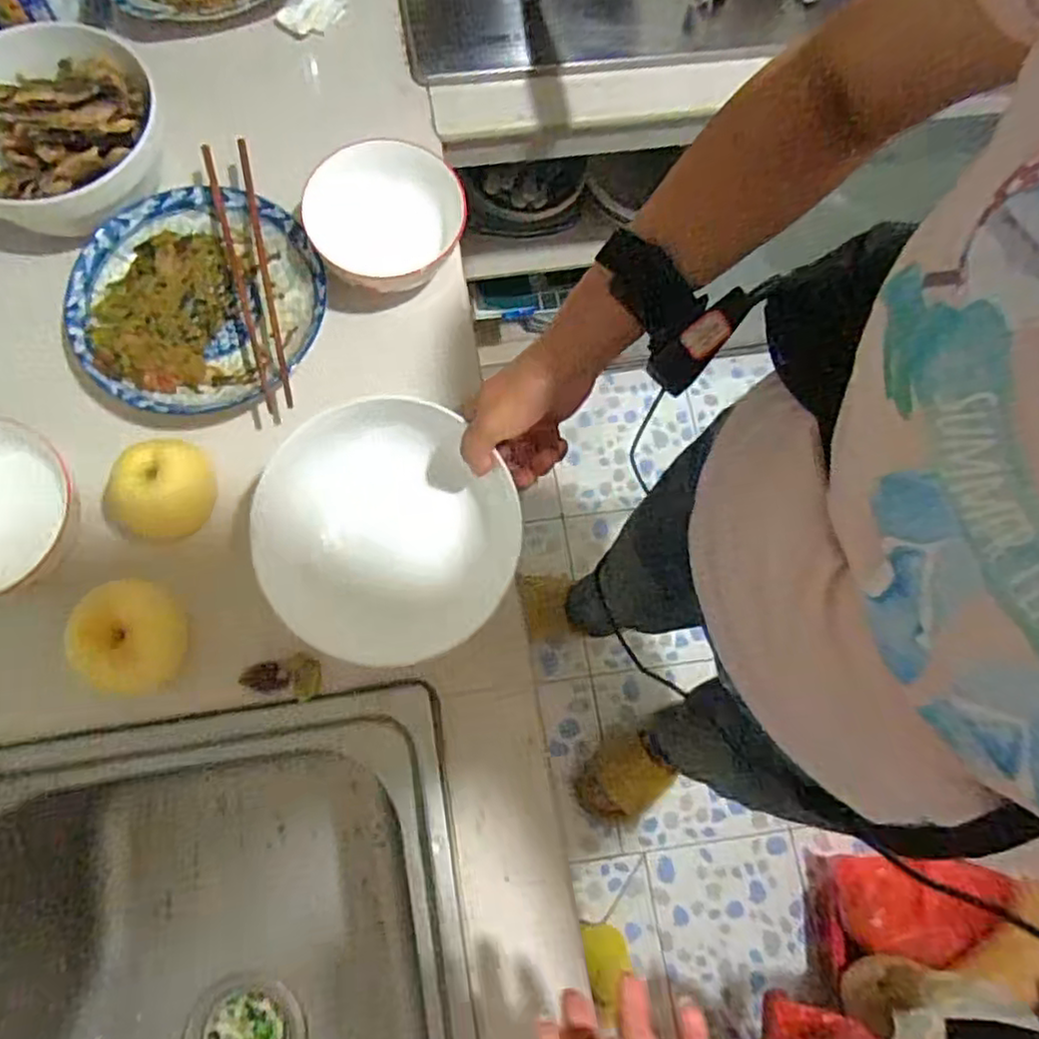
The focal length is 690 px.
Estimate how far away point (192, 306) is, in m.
0.545
